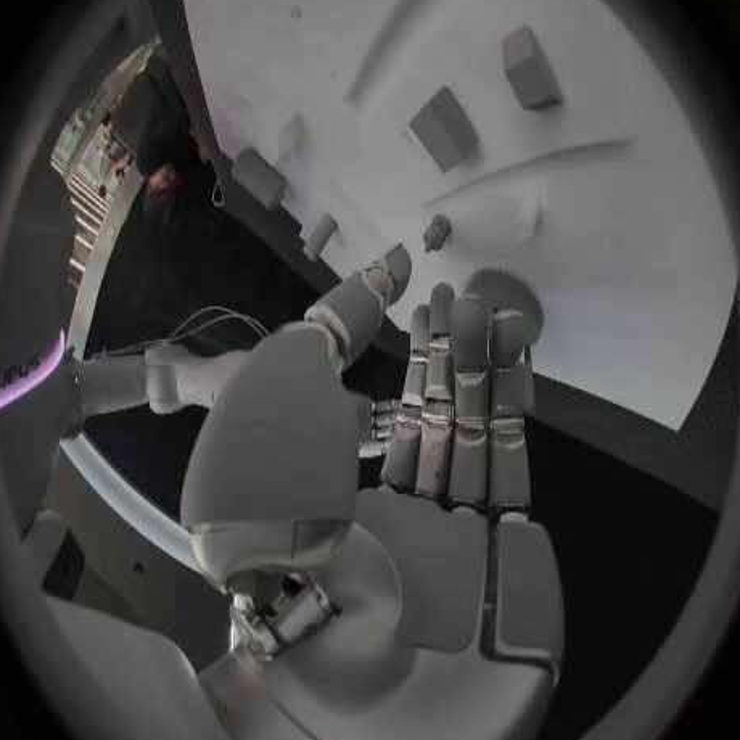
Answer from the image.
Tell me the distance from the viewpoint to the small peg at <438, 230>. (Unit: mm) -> 121 mm
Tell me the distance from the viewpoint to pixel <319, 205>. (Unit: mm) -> 178 mm
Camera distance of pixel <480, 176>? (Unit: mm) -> 75 mm
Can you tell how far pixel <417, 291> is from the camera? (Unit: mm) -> 230 mm
